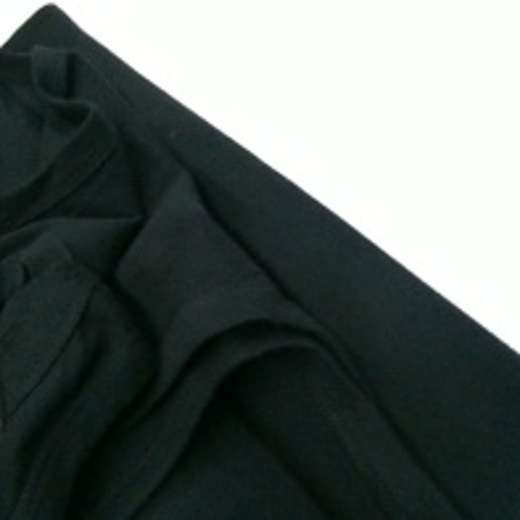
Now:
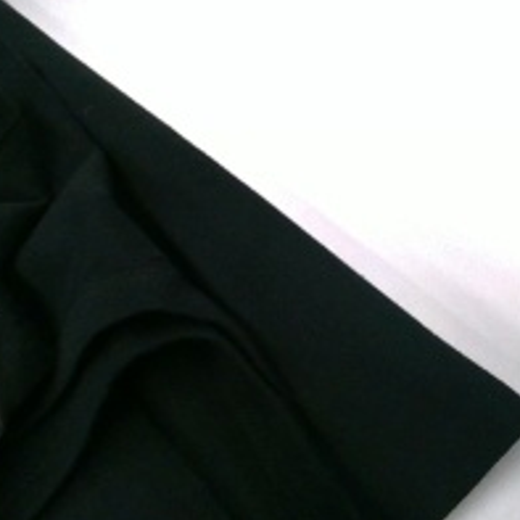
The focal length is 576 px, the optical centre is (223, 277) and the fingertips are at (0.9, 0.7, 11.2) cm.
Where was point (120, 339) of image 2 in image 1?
[225, 345]
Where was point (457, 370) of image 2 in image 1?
out of view
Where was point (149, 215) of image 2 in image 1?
[235, 233]
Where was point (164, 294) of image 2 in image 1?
[268, 305]
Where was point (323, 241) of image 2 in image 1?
[399, 260]
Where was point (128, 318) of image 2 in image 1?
[235, 326]
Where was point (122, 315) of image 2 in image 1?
[230, 324]
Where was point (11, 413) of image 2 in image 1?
[120, 412]
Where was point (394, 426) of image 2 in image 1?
[477, 430]
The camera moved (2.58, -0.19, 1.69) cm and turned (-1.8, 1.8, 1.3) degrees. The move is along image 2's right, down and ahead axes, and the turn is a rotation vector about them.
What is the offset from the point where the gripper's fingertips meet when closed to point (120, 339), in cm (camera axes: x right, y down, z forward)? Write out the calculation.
Match in image 1: (225, 345)
Lens distortion: small
Without the rotation = (225, 345) rotated by (1.8, -1.8, -1.3) degrees = (208, 327)
Disparity in x = 208 − 120 = 88 px
Pixels from centre = 208 − 223 = -15 px
Depth = (focal length × move right − pixels from centre × move ahead) / disparity = (576 × 2.58 − (-15) × 1.69) / 88 = (1486.08 − (-25.35)) / 88 = 1511.43 / 88 = 17.2 cm
Right of the camera = (x − centre x) × depth / focal length = (120 − 223) × 17.2 / 576 = -3.1 cm
Down from the camera = (y − centre y) × depth / focal length = (339 − 277) × 17.2 / 576 = 1.9 cm
Offset = (right, down, depth) − fingertips = (-3.1, 1.9, 17.2) − (0.9, 0.7, 11.2) = (-4.0, 1.2, 6.0) cm
Between the fingers? no
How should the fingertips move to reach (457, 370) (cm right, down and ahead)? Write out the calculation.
Match in image 1: out of view, so can't triangulate
Depth ≈ 17.2 cm
Right of the camera = (x − centre x) × depth / focal length = (457 − 223) × 17.2 / 576 = 7.0 cm
Down from the camera = (y − centre y) × depth / focal length = (370 − 277) × 17.2 / 576 = 2.8 cm
Offset = (right, down, depth) − fingertips = (7.0, 2.8, 17.2) − (0.9, 0.7, 11.2) = (6.1, 2.1, 6.0) cm
Between the fingers? no
